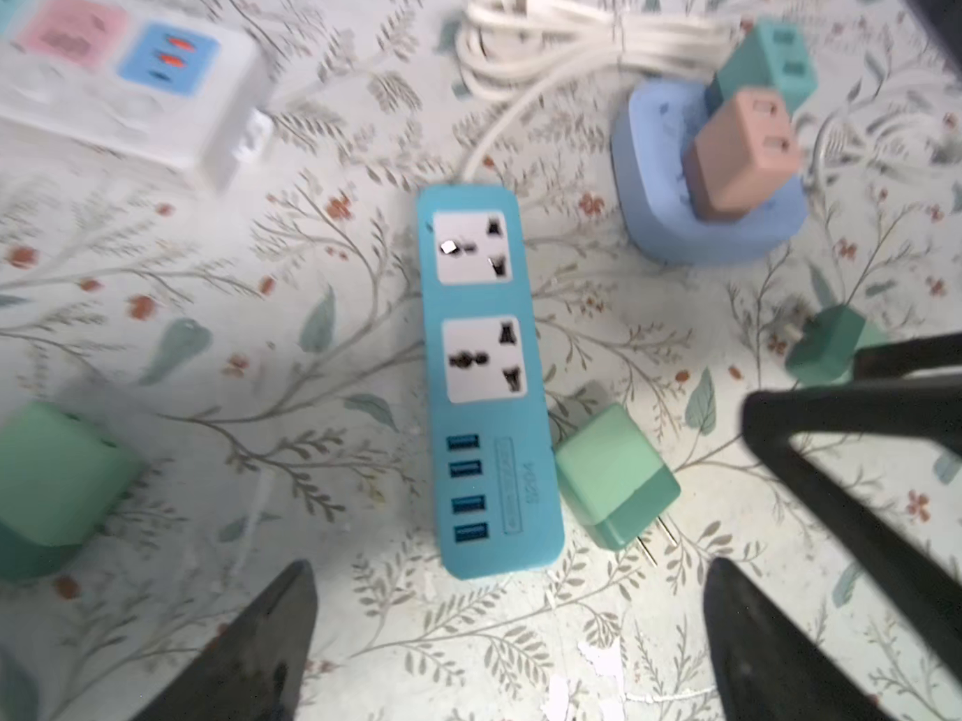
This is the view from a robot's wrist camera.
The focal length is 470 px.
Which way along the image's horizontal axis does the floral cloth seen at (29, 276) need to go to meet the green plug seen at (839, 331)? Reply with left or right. right
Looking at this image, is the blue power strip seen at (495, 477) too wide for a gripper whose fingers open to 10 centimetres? no
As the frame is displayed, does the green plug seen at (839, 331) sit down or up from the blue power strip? up
